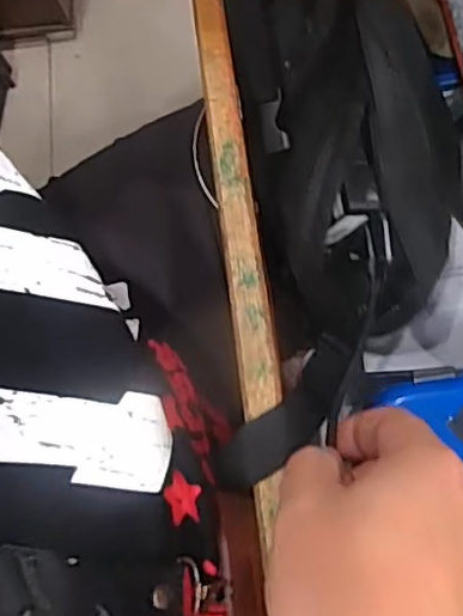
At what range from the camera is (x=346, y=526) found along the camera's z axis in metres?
0.255

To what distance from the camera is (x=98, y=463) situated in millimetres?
335

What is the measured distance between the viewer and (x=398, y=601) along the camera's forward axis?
9.13 inches

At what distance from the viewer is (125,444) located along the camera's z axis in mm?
337

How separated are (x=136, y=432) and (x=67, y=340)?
0.176ft

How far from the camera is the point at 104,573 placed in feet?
1.059

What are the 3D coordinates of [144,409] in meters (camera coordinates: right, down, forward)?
(-0.040, 0.044, 0.340)

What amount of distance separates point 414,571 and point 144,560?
148 millimetres

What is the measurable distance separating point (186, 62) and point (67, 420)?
3.612 feet

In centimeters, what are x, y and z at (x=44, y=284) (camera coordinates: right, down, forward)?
(-8.3, -1.3, 32.3)

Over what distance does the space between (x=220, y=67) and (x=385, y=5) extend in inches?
3.96

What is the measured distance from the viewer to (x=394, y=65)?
0.368 metres

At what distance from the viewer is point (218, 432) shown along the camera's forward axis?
1.358 ft

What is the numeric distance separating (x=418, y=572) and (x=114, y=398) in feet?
0.520

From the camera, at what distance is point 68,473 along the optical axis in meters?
0.332

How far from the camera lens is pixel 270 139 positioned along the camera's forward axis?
0.408m

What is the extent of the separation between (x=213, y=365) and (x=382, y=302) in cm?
12.0

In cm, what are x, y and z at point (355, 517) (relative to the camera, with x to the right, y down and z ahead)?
(4.5, 7.2, 25.5)
